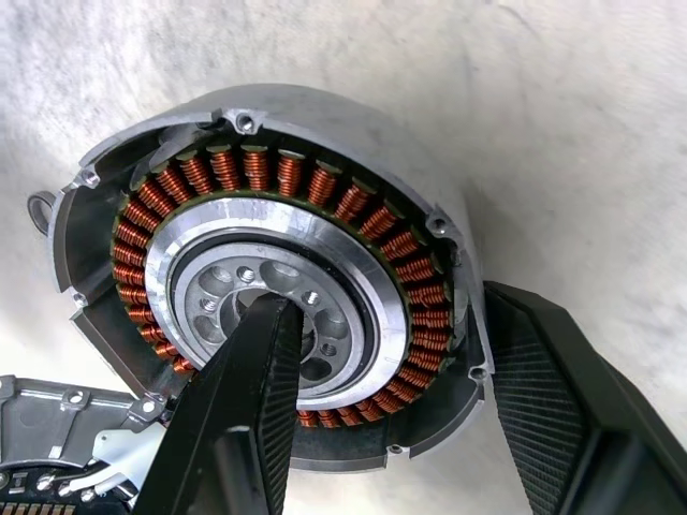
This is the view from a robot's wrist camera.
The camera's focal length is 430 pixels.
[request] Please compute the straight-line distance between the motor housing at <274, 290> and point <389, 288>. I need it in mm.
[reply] 26mm.
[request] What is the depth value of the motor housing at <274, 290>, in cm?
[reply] 9.4cm.
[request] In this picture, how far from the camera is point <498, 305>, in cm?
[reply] 9.3cm.
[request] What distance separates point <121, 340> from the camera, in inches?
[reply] 4.6in.
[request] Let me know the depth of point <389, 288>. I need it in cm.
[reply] 8.4cm.
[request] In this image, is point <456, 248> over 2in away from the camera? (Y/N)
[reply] Y.
